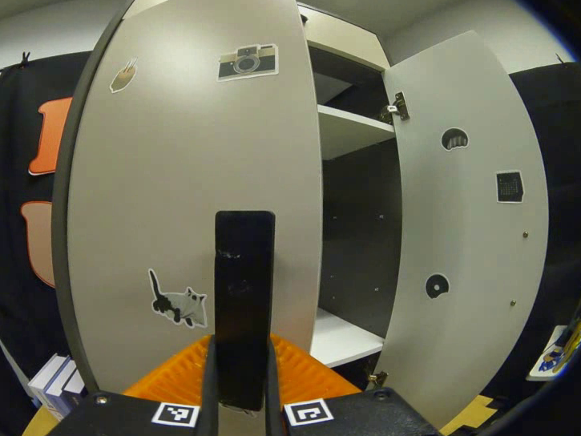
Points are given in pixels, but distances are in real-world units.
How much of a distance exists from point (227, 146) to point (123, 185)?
6.6 centimetres

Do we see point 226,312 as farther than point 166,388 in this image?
Yes

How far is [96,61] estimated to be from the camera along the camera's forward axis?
12.2 cm

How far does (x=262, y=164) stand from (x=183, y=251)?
6.9 cm

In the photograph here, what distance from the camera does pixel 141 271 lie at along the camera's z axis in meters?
0.125

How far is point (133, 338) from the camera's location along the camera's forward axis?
12.3cm

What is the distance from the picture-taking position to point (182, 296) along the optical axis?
5.10 inches

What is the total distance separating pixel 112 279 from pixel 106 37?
225mm

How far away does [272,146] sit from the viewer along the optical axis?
13.8cm

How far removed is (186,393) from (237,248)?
68 millimetres

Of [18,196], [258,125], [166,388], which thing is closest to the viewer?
[166,388]

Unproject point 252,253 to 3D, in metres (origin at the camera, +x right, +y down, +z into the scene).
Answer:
(-0.015, 0.016, 0.102)

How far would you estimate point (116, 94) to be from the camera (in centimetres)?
13.1

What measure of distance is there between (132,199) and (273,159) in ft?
0.276

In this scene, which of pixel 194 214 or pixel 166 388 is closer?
pixel 166 388

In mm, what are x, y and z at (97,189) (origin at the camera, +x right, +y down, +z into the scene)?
(-113, -19, 120)

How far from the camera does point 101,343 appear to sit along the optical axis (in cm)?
11.8

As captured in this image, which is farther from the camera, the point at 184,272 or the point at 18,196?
the point at 18,196

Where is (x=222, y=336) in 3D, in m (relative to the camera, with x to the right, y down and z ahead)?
(-0.027, 0.059, 0.098)

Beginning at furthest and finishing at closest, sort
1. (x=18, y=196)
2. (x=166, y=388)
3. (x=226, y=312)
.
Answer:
(x=18, y=196), (x=226, y=312), (x=166, y=388)

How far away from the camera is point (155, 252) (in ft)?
0.414

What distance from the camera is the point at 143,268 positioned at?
125 mm

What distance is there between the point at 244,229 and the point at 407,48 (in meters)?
0.341
